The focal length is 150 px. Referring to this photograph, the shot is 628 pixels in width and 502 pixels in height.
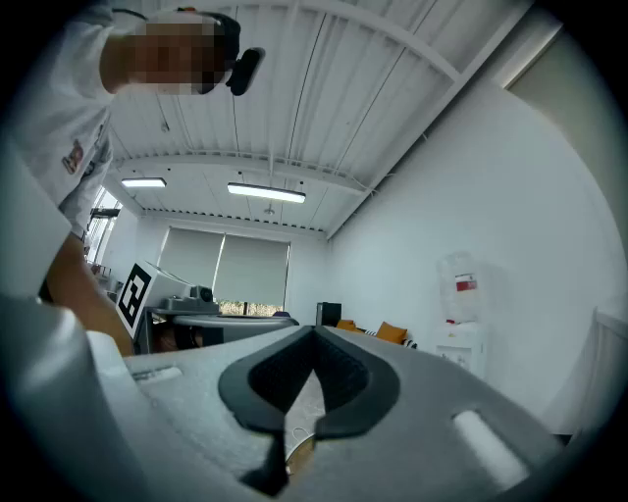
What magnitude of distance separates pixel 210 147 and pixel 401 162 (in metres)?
2.757

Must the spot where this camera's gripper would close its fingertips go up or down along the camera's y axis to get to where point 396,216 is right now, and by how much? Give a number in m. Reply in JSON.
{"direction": "up", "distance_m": 0.504}

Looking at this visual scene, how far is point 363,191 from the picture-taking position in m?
2.274

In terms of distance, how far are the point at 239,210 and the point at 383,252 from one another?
3154 millimetres

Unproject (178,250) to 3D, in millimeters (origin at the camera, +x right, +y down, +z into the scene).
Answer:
(-3591, -5, 3052)

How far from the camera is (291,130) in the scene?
5.161ft

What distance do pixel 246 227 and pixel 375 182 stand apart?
3084 mm

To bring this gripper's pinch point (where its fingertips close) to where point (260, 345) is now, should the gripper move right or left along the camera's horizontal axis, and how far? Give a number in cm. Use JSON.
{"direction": "left", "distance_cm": 2.1}

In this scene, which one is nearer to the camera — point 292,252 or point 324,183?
point 324,183

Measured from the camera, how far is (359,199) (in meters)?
2.451

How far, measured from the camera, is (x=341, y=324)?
244.9 centimetres

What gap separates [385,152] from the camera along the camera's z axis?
5.777ft

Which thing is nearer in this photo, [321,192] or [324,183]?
[324,183]

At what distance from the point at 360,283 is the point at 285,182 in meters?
2.177

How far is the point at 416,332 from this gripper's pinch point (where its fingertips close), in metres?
1.673

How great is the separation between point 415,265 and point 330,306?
1.982 metres

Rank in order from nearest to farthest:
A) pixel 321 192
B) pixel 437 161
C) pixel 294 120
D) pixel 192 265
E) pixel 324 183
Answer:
pixel 437 161
pixel 294 120
pixel 324 183
pixel 321 192
pixel 192 265

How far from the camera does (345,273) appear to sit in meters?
2.973

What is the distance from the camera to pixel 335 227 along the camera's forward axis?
352.5cm

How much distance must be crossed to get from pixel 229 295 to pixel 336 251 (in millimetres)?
2794

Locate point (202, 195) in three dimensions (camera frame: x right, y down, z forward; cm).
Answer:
(-242.2, -118.3, 261.9)

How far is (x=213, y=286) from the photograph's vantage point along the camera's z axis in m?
3.065

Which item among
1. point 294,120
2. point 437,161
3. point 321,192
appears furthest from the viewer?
point 321,192

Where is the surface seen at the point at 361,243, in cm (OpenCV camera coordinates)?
(81.1, -12.5, 255.8)

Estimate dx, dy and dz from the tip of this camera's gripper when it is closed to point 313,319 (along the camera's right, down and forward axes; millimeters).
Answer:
(-46, 1569, 3217)

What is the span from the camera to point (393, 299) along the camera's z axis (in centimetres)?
161.6
